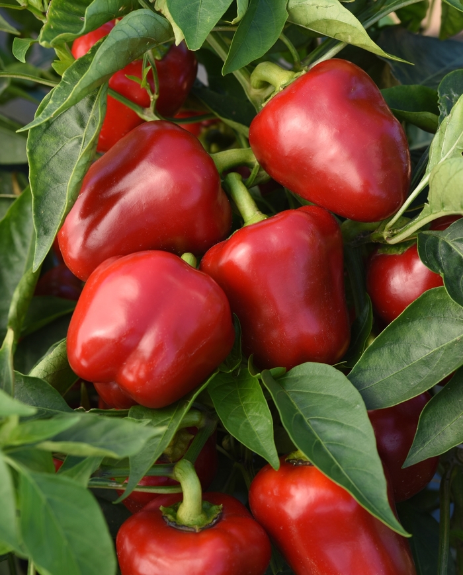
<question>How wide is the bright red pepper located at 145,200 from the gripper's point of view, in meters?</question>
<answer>approximately 0.064 m</answer>
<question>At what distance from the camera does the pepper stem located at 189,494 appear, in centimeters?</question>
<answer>approximately 44.2 cm</answer>
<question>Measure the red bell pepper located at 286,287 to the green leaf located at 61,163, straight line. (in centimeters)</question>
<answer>approximately 12.9 cm</answer>
